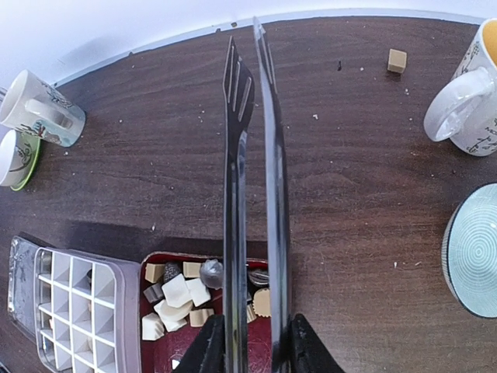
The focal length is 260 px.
Would pushing the flowered mug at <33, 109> toward the gripper mean moving it rightward in the camera's view?
yes
If this photo were cut into a left photo and a right photo, which one, left or right, would the tan chocolate cube at <397, 57> mostly fit into?
right
As a shutter curtain closes across the frame starting from the left, which is hidden last, the tan chocolate cube at <397, 57> or the flowered mug?
the tan chocolate cube
